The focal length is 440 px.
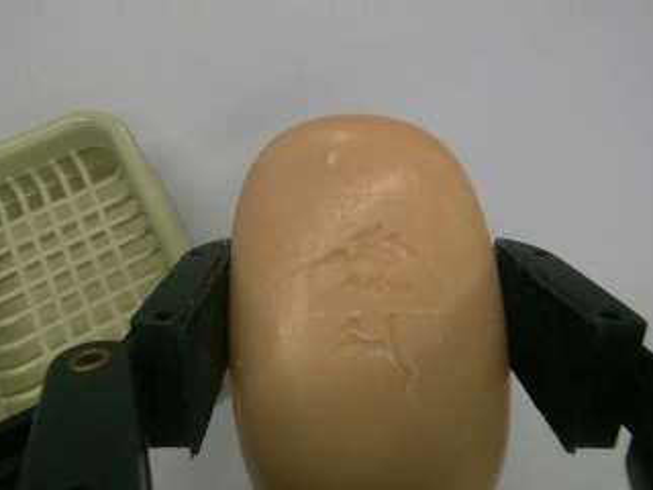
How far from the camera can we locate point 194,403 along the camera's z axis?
2.81 inches

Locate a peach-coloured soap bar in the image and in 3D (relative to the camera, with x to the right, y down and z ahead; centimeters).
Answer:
(370, 307), at (0.8, 1.1, 7.7)

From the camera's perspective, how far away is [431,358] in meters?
0.076

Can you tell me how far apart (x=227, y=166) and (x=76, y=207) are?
65mm

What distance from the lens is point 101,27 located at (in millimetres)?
239

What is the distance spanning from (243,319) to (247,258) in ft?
0.038

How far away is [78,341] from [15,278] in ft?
0.123

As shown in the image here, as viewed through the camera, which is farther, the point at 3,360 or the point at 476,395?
the point at 3,360

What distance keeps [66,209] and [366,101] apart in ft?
0.474

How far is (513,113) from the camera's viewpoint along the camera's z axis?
8.66 inches

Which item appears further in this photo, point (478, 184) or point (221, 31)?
point (221, 31)

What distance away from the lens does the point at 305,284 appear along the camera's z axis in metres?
0.079

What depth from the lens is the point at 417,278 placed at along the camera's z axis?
0.079m

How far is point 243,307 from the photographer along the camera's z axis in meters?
0.082

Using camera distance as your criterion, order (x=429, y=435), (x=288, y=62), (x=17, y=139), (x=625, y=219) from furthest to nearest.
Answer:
1. (x=288, y=62)
2. (x=625, y=219)
3. (x=17, y=139)
4. (x=429, y=435)

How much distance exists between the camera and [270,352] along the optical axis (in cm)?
7.7

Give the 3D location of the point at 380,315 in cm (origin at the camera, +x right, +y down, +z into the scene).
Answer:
(0.9, 1.2, 7.7)

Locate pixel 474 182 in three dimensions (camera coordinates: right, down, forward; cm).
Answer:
(6.7, -2.8, 20.3)
